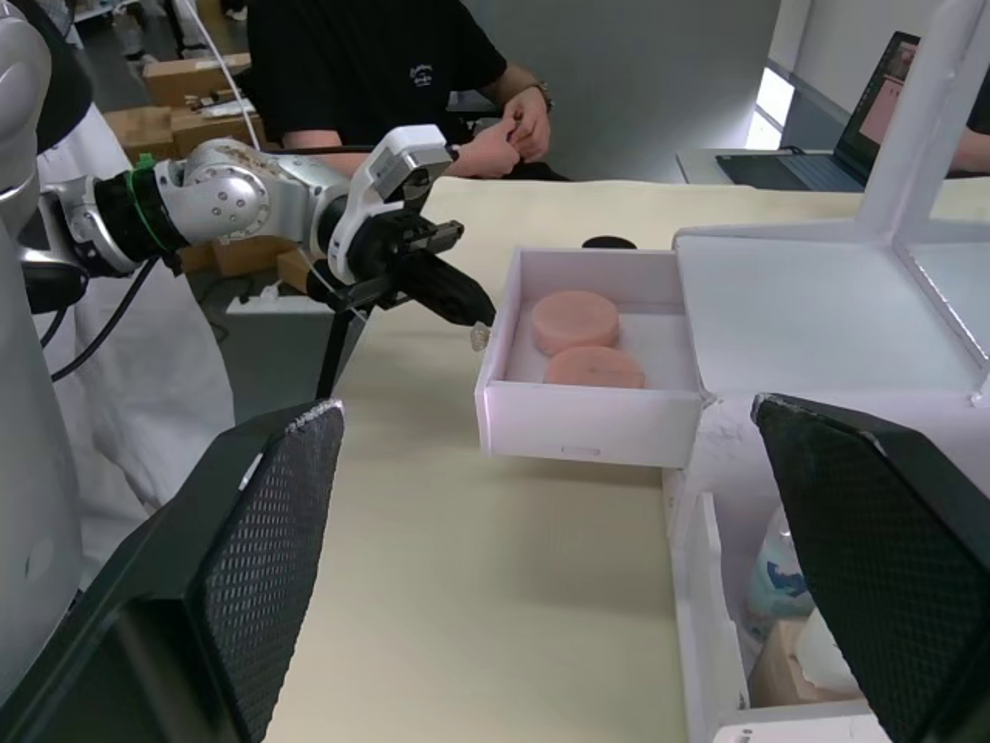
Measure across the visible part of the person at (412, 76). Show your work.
Real size ≈ 54.1 cm
Opposite edges: (251, 66), (544, 85)
Size in pixels = √((544 - 251)² + (85 - 66)²) = 294 px
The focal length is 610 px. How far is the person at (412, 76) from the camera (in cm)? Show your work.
Distance = focal length · real size / size in pixels = 610 · 54.1 / 294 = 112.2 cm
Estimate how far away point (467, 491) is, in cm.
38.4
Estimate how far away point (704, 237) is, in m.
0.382
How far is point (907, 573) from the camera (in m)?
0.067
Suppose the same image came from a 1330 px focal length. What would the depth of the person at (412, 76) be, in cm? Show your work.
Distance = focal length · real size / size in pixels = 1330 · 54.1 / 294 = 244.7 cm
